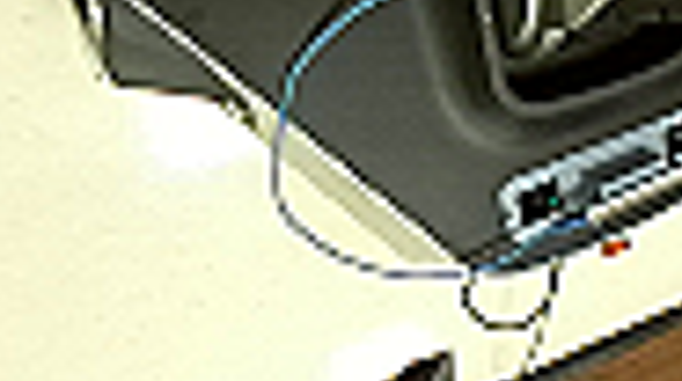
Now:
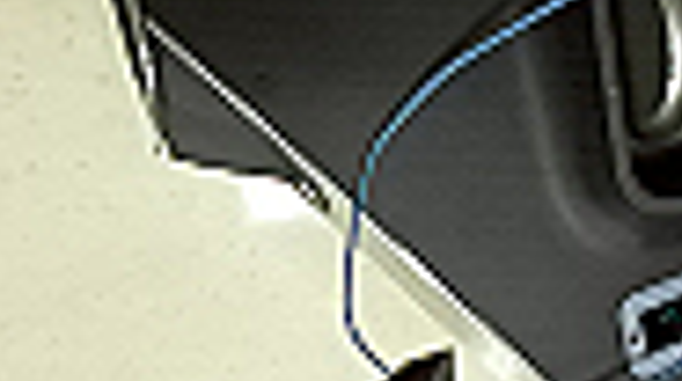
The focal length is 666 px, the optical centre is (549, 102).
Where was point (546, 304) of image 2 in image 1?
[440, 188]
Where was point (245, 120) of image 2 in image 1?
[180, 47]
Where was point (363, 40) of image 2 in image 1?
out of view
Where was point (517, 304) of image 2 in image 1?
[416, 189]
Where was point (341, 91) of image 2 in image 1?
[262, 23]
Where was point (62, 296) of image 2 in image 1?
[5, 217]
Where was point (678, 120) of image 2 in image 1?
[534, 40]
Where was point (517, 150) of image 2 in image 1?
[411, 68]
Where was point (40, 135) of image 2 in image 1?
out of view
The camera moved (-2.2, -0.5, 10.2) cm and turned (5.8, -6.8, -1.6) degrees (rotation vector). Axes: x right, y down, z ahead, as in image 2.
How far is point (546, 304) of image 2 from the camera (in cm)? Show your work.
In image 1: (440, 188)
Lens distortion: small
Corrected for the turn = (440, 188) rotated by (-5.8, 6.8, 1.6) degrees = (515, 254)
Parallax in y = 254 - 304 = -50 px
Pixels from centre = 254 - 102 = 152 px
Depth = (focal length * move down - pixels from centre * move ahead) / parallax = (666 * (-0.5) - 152 * 10.2) / (-50) = (-333 - 1550.4) / (-50) = -1883.4 / (-50) = 37.7 cm
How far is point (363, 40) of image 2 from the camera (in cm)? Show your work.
In image 1: out of view, so can't triangulate
Depth: about 34.4 cm
